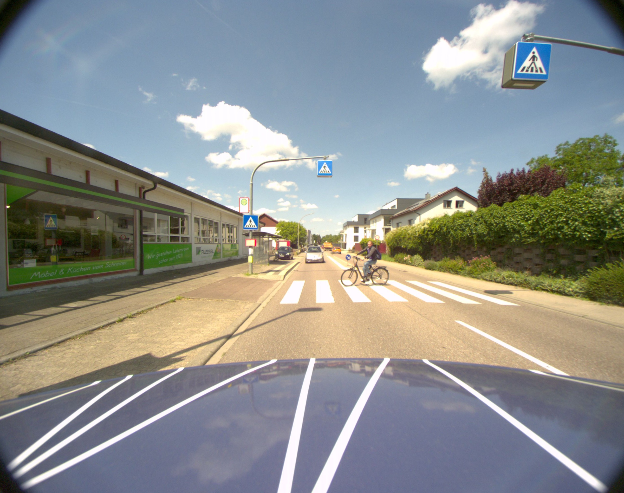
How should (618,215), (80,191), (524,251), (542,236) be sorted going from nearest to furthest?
(80,191) → (618,215) → (542,236) → (524,251)

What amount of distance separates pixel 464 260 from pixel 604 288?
24.7 feet

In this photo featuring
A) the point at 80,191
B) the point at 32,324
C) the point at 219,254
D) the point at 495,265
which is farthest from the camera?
the point at 219,254

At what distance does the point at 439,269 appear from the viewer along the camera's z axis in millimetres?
13719

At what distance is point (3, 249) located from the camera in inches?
222

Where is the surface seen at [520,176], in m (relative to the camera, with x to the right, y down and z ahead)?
(12.41, -4.30, 13.11)

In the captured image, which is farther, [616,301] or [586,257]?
[586,257]

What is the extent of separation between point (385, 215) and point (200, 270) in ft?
170

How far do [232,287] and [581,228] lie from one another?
38.9 ft

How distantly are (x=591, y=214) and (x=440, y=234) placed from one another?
26.0ft

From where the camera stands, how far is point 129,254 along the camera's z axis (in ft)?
32.2

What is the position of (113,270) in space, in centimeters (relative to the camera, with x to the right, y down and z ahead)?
(-809, 89, 890)

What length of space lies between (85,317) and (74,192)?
3.21m

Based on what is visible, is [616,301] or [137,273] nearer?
[616,301]

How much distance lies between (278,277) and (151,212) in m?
5.81

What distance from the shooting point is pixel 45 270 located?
7320mm

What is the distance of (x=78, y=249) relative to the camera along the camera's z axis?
11131 mm

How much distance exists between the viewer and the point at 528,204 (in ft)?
29.4

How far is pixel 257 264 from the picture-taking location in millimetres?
17263

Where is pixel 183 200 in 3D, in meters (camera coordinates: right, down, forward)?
(-7.78, -2.91, 13.12)

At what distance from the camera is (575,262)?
7.60m

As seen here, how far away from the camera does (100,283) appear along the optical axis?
8235 millimetres

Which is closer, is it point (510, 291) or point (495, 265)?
point (510, 291)
